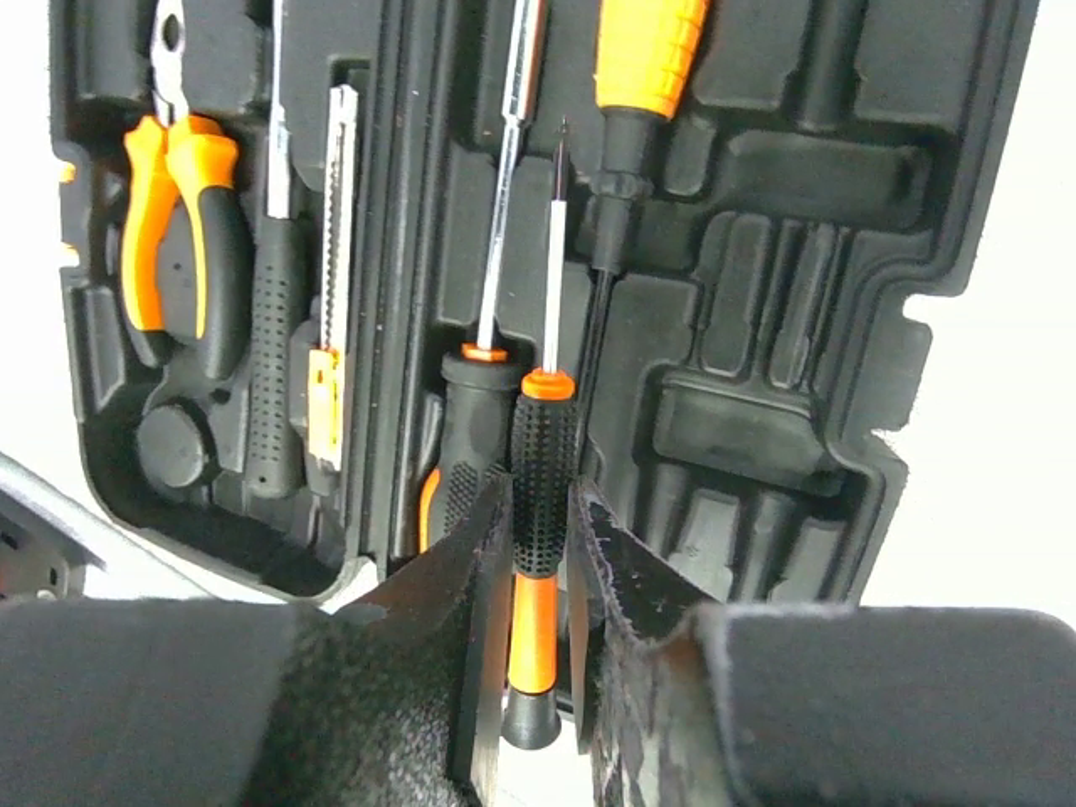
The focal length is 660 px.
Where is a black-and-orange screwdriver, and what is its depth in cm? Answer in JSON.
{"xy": [543, 429], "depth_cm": 13.4}
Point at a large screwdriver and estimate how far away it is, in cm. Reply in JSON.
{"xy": [648, 37], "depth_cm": 16.1}
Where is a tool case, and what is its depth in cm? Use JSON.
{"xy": [828, 158], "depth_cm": 17.2}
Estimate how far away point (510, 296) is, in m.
0.196
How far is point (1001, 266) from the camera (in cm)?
17.0
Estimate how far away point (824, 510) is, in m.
0.179
